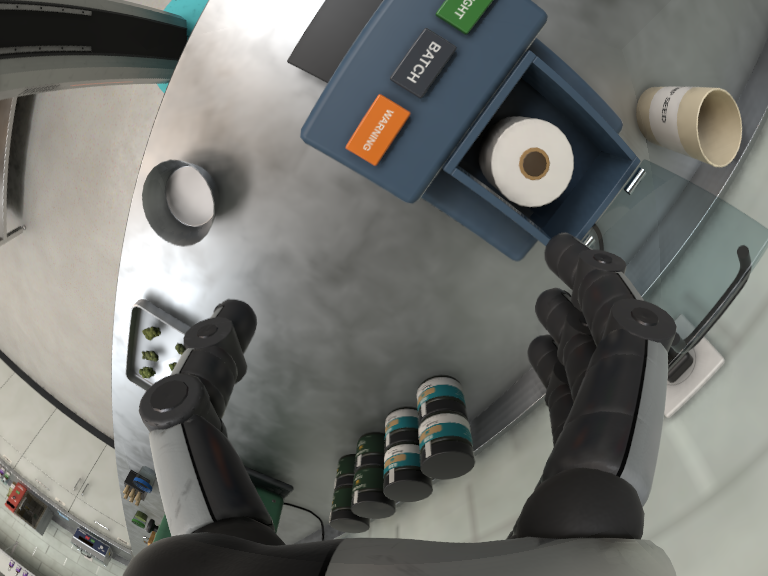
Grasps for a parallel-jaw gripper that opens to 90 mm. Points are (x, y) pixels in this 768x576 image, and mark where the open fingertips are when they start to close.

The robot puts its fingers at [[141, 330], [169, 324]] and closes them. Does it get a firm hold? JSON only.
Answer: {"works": true}

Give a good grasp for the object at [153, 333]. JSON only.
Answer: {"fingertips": [[146, 318], [163, 338]]}

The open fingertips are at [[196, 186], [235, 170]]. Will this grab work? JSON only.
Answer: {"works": true}

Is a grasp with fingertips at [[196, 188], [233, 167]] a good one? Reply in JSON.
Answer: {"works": true}

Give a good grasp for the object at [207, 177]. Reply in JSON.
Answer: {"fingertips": [[205, 185], [226, 173]]}

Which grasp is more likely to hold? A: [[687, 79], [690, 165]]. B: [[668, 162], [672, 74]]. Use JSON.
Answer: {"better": "A", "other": "slips"}

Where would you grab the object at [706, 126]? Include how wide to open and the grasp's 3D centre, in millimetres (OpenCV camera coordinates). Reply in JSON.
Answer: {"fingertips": [[697, 165], [701, 82]], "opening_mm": 90, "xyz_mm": [323, -167, 227]}

